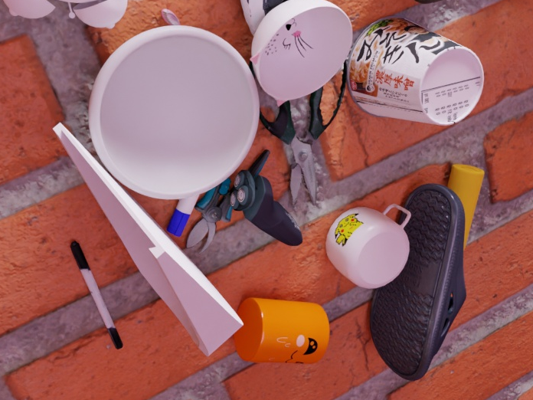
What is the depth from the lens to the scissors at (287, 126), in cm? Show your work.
Edge pixels: (347, 63), (310, 200)
True size parallel to the image plane ≈ 16.9 cm
Size in pixels = √((347 − 310)² + (200 − 63)²) = 142 px
Focal length ≈ 700 px
Depth = focal length × true size ÷ size in pixels = 700 × 16.9 ÷ 142 = 83.3 cm
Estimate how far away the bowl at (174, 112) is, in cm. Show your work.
Edge pixels: (177, 25), (177, 200)
True size parallel to the image plane ≈ 18.1 cm
Size in pixels = 200 − 25 = 175 px
Depth = focal length × true size ÷ size in pixels = 700 × 18.1 ÷ 175 = 72.4 cm
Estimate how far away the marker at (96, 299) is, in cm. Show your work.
Edge pixels: (72, 241), (120, 349)
True size parallel to the image plane ≈ 13.4 cm
Size in pixels = √((120 − 72)² + (349 − 241)²) = 118 px
Depth = focal length × true size ÷ size in pixels = 700 × 13.4 ÷ 118 = 79.5 cm
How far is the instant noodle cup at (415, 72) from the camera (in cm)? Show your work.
Edge pixels: (347, 71), (483, 71)
True size parallel to the image plane ≈ 15.7 cm
Size in pixels = 483 − 347 = 136 px
Depth = focal length × true size ÷ size in pixels = 700 × 15.7 ÷ 136 = 80.8 cm
